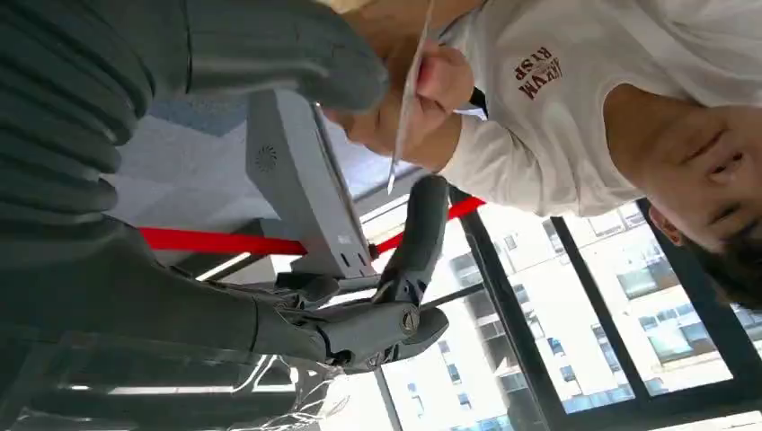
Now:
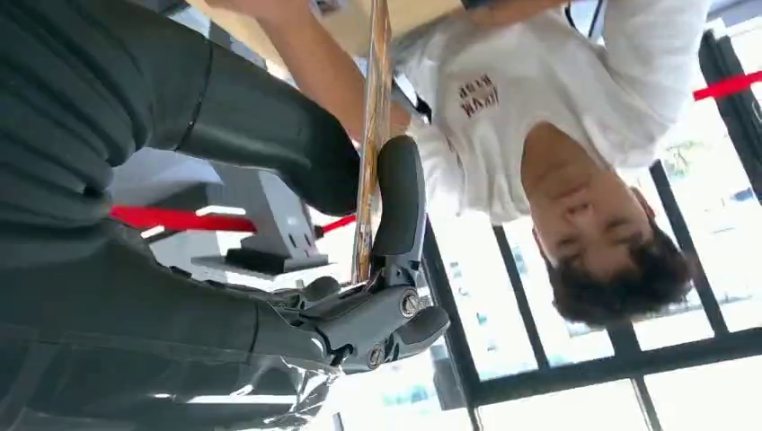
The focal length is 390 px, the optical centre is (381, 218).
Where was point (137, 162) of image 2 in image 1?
[193, 202]
